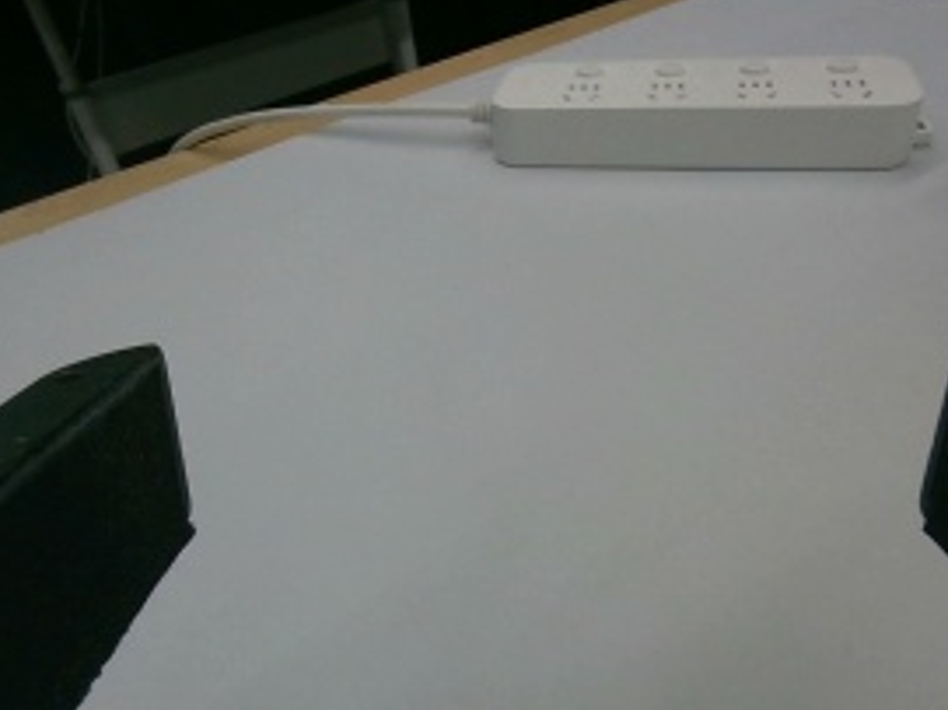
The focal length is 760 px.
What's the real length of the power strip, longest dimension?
About 19.5 centimeters
